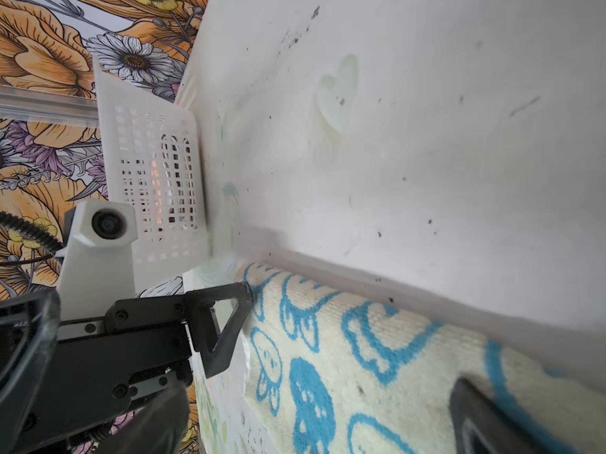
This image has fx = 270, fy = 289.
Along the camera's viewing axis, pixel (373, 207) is 125 mm out.
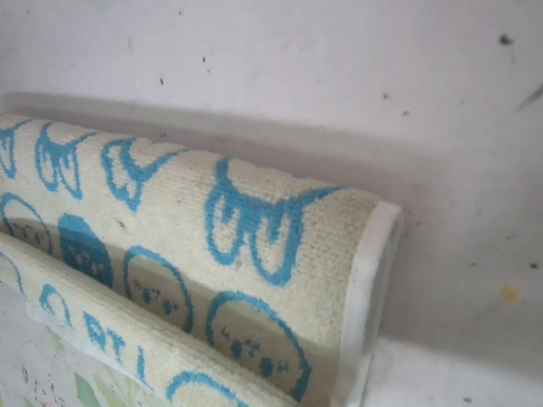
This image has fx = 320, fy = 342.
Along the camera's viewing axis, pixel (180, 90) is 143 mm out.
